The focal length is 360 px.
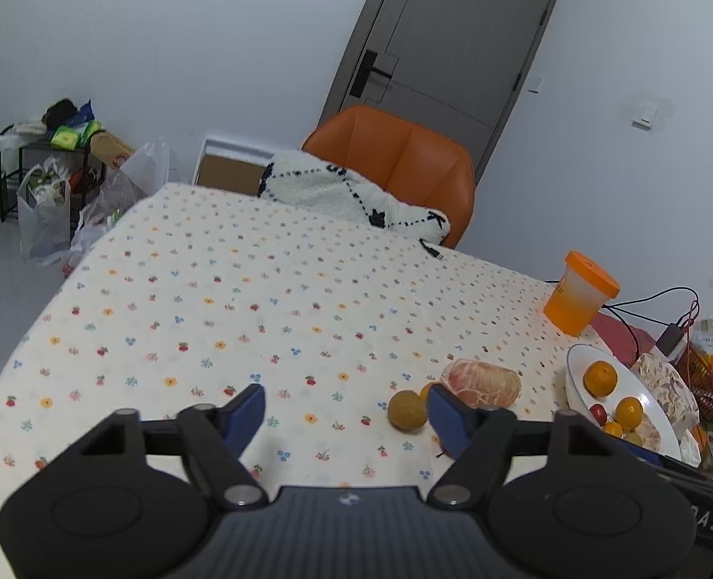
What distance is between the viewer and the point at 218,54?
4.033 ft

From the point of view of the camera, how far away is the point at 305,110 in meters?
1.46

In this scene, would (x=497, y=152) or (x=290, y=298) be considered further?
(x=497, y=152)

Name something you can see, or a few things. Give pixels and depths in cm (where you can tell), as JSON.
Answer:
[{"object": "orange chair", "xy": [400, 168], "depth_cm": 93.2}, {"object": "white plate", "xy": [576, 375]}, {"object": "peeled pomelo segment", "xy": [480, 382], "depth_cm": 25.7}, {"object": "brown longan", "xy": [406, 410], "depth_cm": 21.7}, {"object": "tissue pack", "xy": [666, 384]}, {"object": "white cushion", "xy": [352, 196], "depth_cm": 82.3}]

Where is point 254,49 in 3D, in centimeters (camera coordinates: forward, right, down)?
(125.2, -43.2, -105.0)

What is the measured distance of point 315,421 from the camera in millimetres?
207

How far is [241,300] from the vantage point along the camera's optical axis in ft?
0.90

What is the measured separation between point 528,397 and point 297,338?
0.733 feet

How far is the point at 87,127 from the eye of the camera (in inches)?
44.80

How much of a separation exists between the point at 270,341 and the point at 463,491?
20.8cm

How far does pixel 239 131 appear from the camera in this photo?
57.14 inches

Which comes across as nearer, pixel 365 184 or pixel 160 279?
pixel 160 279

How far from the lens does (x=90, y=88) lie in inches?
44.48

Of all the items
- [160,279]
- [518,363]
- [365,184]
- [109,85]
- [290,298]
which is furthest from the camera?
[109,85]

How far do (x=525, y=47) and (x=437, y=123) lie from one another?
0.68m

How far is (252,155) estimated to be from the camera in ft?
4.92

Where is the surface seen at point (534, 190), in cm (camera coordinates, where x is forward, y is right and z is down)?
(136.4, 76.3, -43.3)

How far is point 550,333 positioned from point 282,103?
144.9 cm
